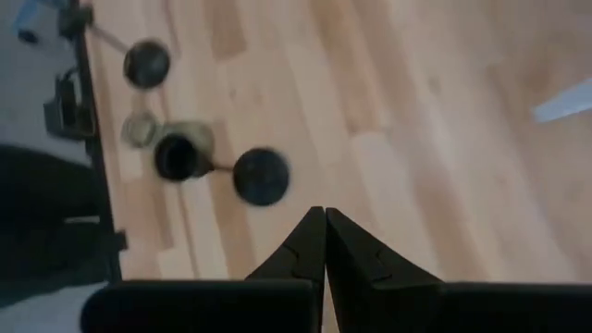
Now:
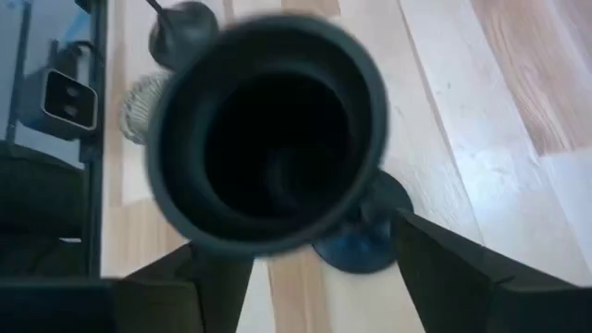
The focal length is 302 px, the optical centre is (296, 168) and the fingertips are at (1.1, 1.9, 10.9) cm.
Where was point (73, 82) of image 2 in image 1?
[76, 104]
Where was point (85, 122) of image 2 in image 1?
[88, 130]
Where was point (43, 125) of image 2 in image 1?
[63, 135]
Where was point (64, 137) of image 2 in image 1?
[75, 138]
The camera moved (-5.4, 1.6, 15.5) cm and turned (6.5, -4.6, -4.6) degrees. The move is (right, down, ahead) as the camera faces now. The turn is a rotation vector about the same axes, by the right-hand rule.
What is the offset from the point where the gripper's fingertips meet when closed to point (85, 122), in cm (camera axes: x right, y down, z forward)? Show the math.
Same point in image 1: (88, 130)
Lens distortion: small
With the camera's turn undone = (88, 130) rotated by (-6.5, 4.6, 4.6) degrees = (126, 151)
Parallax in x = 126 - 85 = 41 px
Pixels from centre = 126 - 296 = -170 px
Depth = (focal length × move right - pixels from centre × move ahead) / parallax = (302 × (-5.4) - (-170) × 15.5) / 41 = (-1630.8 - (-2635)) / 41 = 1004.2 / 41 = 24.5 cm
Right of the camera ≈ -17.3 cm
Down from the camera ≈ -3.8 cm
Offset = (right, down, depth) - fingertips = (-17.3, -3.8, 24.5) - (1.1, 1.9, 10.9) = (-18.4, -5.7, 13.6) cm
Between the fingers? no
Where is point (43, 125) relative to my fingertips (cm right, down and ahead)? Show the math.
Same point in image 1: (63, 135)
Lens distortion: small
With the camera's turn undone = (63, 135) rotated by (-6.5, 4.6, 4.6) degrees = (103, 154)
Parallax in x = 103 - 43 = 60 px
Pixels from centre = 103 - 296 = -193 px
Depth = (focal length × move right - pixels from centre × move ahead) / parallax = (302 × (-5.4) - (-193) × 15.5) / 60 = (-1630.8 - (-2991.5)) / 60 = 1360.7 / 60 = 22.7 cm
Right of the camera ≈ -19.2 cm
Down from the camera ≈ -3.3 cm
Offset = (right, down, depth) - fingertips = (-19.2, -3.3, 22.7) - (1.1, 1.9, 10.9) = (-20.3, -5.2, 11.8) cm
Between the fingers? no
